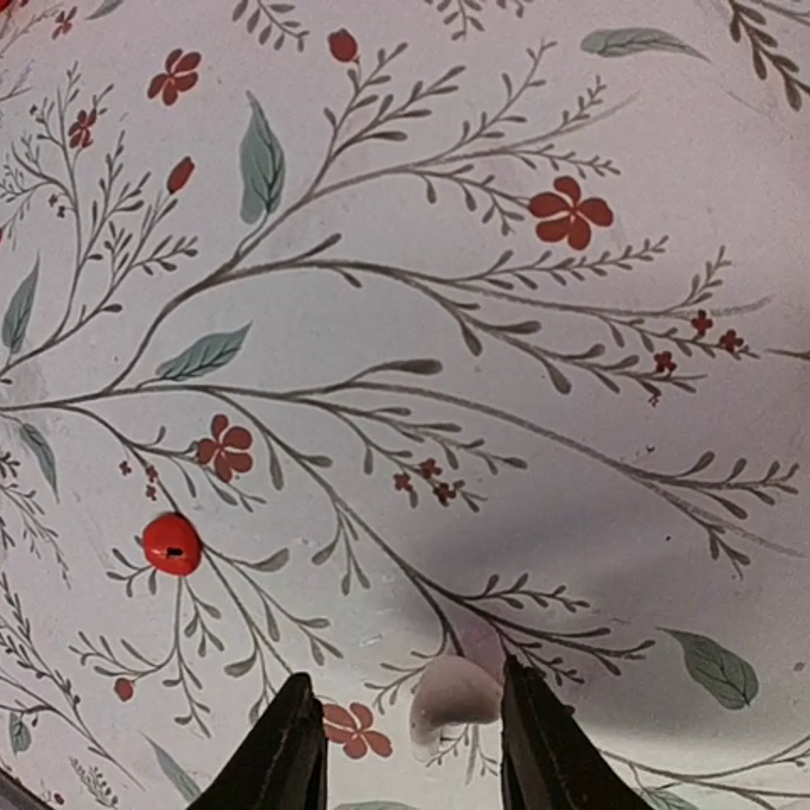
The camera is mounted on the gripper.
Input: how far ahead of the gripper tips is the small red bead along its axis
Tell me briefly.
Output: About 3.9 centimetres.
Input: How far does the small red bead sit to either side of the jaws? Reply in plain English.
Output: 5.7 centimetres left to line up with the small red bead.
Input: In the left-right direction, how far is the small white earbud from the fingers? Tell me briefly.
Output: 0.9 centimetres right or so.
